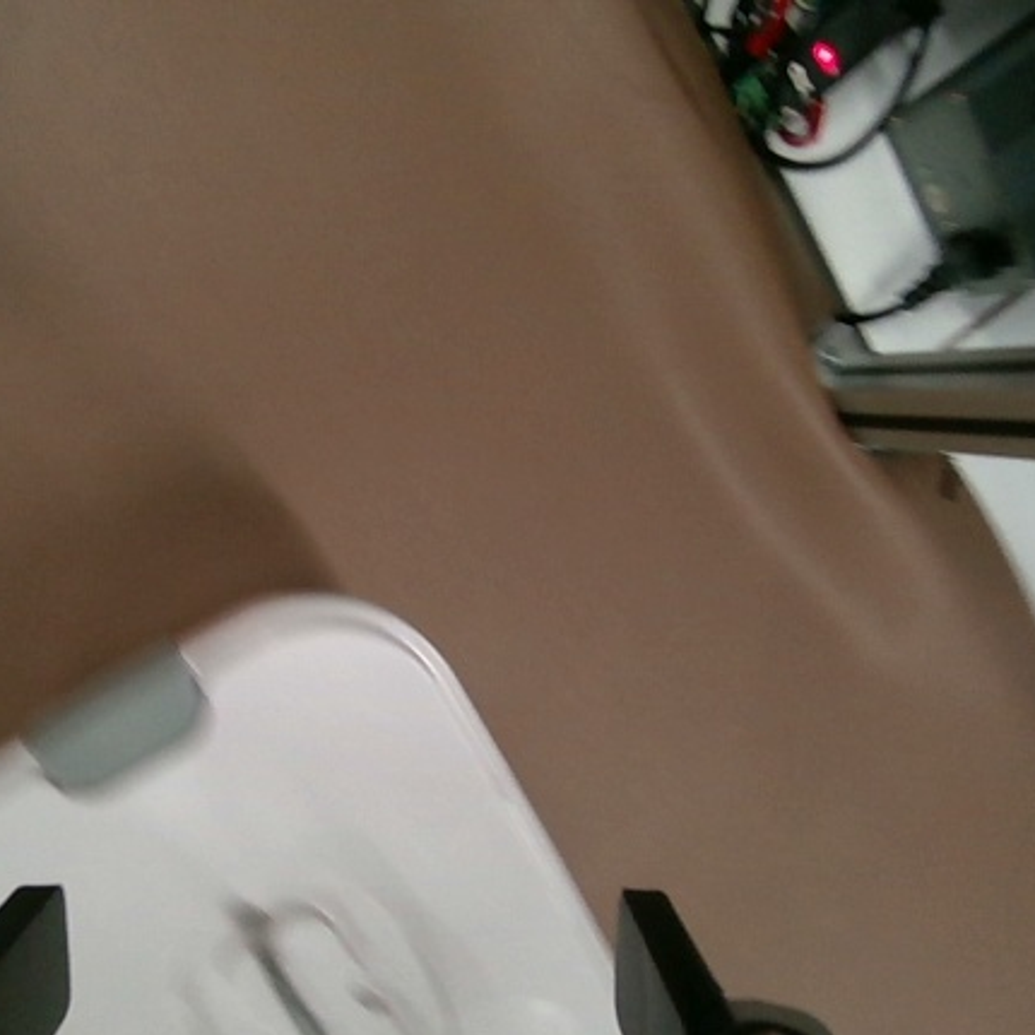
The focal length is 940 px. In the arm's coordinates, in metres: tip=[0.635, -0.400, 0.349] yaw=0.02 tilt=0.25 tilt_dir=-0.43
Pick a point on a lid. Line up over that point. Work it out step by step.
Lid: at (321, 771)
Where the gripper would land: (256, 655)
Error right in the image ≈ 0.023 m
Error up in the image ≈ -0.049 m
Image right, in the arm's axes = (cos(yaw), sin(yaw)) = (cos(0.02), sin(0.02)) = (1.000, 0.020)
Image up, in the arm's axes = (-sin(yaw), cos(yaw)) = (-0.020, 1.000)
Move = error right × image right + error up × image up = 0.023 × (1.000, 0.020) + (-0.049) × (-0.020, 1.000) = (0.024, -0.049) m
Goal = tip + move = (0.635, -0.400) + (0.024, -0.049) = (0.659, -0.449) m
Length of the move = √(0.024² + (-0.049)²) = 0.055 m
Lined up before moving (within 0.02 m)? 0.055 ≥ 0.02, so no
